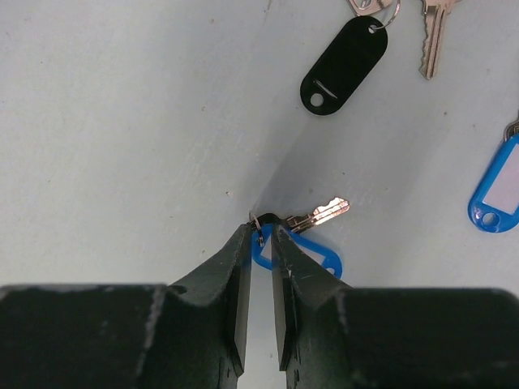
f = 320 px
If you rotated this photo by 180 degrees, would the blue-tagged key at (495, 203) be the higher of the two, compared with the black tag at (355, 50)?
Answer:
Yes.
Which way would a fan aimed from the blue-tagged key at (495, 203) at the black tag at (355, 50) push the air, right or left as seen by the camera?
Answer:
Left.
Splitting the picture with one vertical line so the black tag at (355, 50) and the blue-tagged key at (495, 203) land on different sides, which side gets the black tag at (355, 50): left or right?
Answer:
Left.
